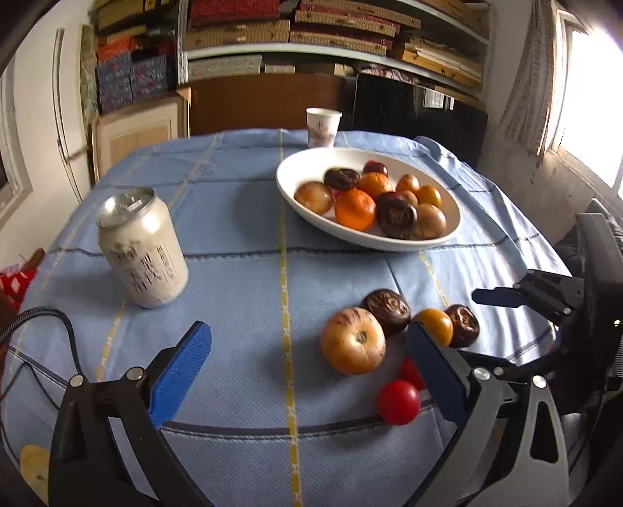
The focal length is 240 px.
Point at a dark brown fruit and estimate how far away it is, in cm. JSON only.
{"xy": [340, 178], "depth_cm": 24.8}
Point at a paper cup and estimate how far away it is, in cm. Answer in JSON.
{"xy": [323, 122], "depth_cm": 41.5}
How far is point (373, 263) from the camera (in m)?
0.240
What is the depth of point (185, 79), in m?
0.885
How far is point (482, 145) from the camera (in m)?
1.236
